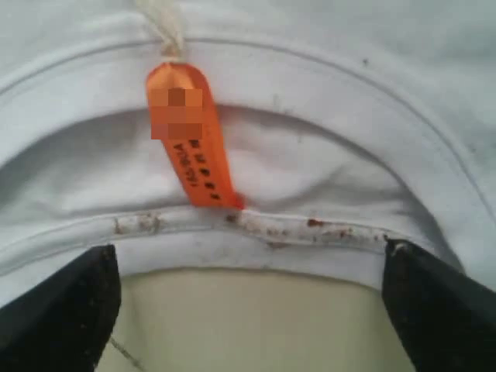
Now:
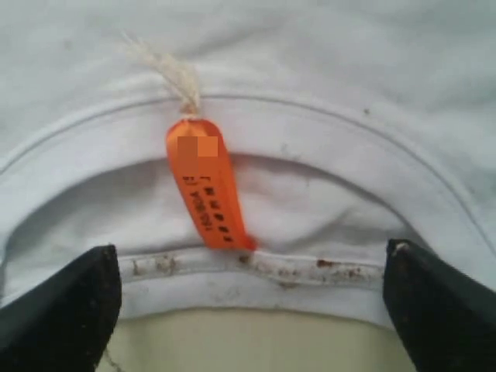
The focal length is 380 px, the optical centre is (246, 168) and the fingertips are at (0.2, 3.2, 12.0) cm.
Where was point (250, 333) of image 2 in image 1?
[238, 293]
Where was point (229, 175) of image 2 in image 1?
[216, 128]
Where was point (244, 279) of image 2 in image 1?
[232, 239]
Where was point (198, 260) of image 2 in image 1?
[183, 218]
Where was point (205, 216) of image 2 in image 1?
[190, 171]
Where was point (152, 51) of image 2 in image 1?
out of view
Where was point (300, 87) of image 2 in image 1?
[294, 33]
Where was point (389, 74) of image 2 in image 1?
[390, 20]
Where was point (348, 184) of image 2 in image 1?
[343, 140]
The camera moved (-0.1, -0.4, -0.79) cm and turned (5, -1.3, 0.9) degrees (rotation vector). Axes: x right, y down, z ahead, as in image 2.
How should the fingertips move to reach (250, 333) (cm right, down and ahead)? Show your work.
Same point in image 1: (238, 293)
Lens distortion: small
Corrected for the turn = (238, 293) rotated by (-5, 1.3, -0.9) degrees = (249, 331)
Disparity in y = 331 - 333 = -2 px, too small to triangulate
Depth ≈ 14.5 cm
Right of the camera = (x - centre x) * depth / focal length = (250 - 246) * 14.5 / 380 = 0.2 cm
Down from the camera = (y - centre y) * depth / focal length = (333 - 168) * 14.5 / 380 = 6.3 cm
From the fingertips = (right, down, depth) - fingertips = (0.2, 6.3, 14.5) - (0.2, 3.2, 12.0) = (0.0, 3.1, 2.5) cm
Between the fingers? no
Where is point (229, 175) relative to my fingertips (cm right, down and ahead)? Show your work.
Same point in image 1: (216, 128)
Lens distortion: small
Corrected for the turn = (216, 128) rotated by (-5, 1.3, -0.9) degrees = (224, 162)
Disparity in y = 162 - 175 = -13 px
Pixels from centre = 162 - 168 = -6 px
Depth = (focal length * move down - pixels from centre * move ahead) / disparity = (380 * (-0.4) - (-6) * (-0.79)) / (-13) = (-152 - 4.74) / (-13) = -156.74 / (-13) = 12.1 cm
Right of the camera = (x - centre x) * depth / focal length = (229 - 246) * 12.1 / 380 = -0.5 cm
Down from the camera = (y - centre y) * depth / focal length = (175 - 168) * 12.1 / 380 = 0.2 cm
From the fingertips = (right, down, depth) - fingertips = (-0.5, 0.2, 12.1) - (0.2, 3.2, 12.0) = (-0.7, -3.0, 0.1) cm
Between the fingers? no
